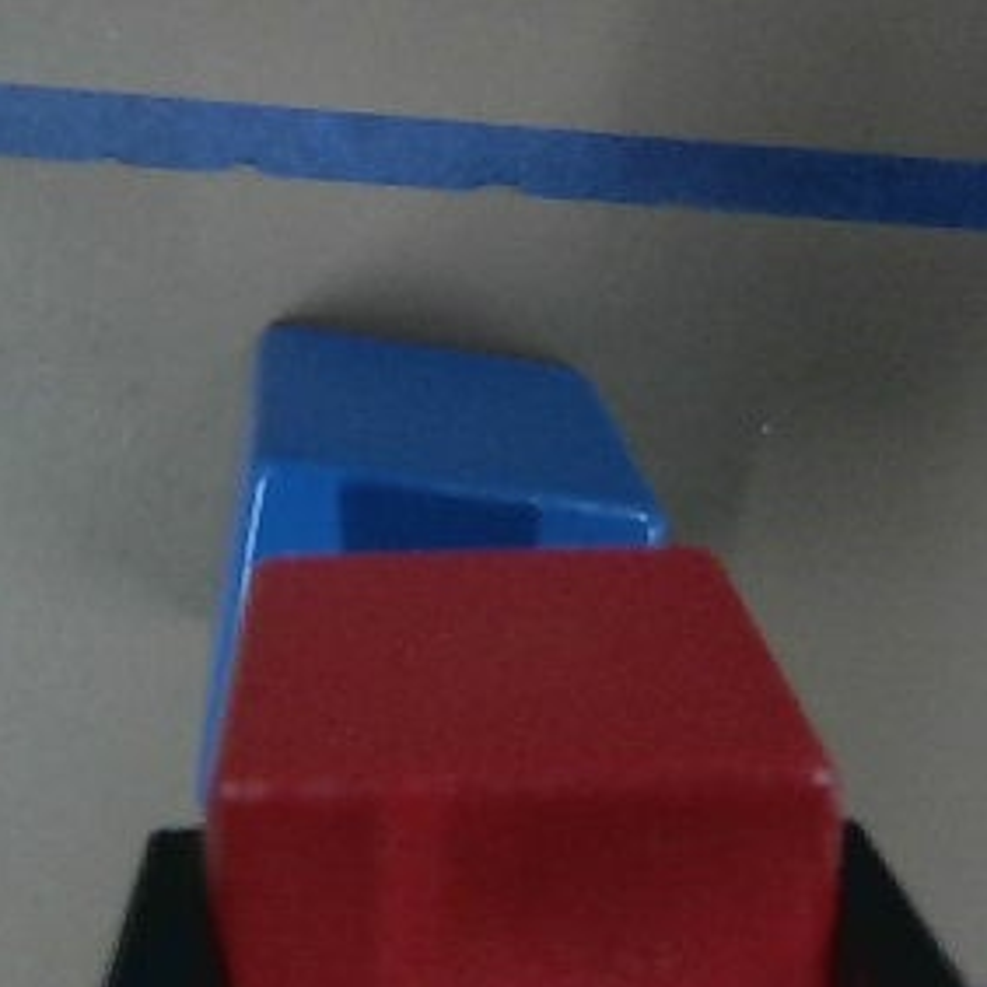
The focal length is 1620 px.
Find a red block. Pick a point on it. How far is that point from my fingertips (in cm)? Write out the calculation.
Where the fingertips would meet: at (504, 922), depth ≈ 16.0 cm
Red block: at (526, 817), depth ≈ 12.3 cm
Ahead = object depth − fingertip depth = 12.3 − 16.0 = -3.7 cm
Right of the fingertips ≈ -0.1 cm
Down from the fingertips ≈ -2.2 cm
Distance = √(ahead² + right² + down²) = √((-3.7)² + (-0.1)² + (-2.2)²) = 4.3 cm
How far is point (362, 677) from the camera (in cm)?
13.8
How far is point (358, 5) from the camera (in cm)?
21.8
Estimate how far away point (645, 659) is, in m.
0.140
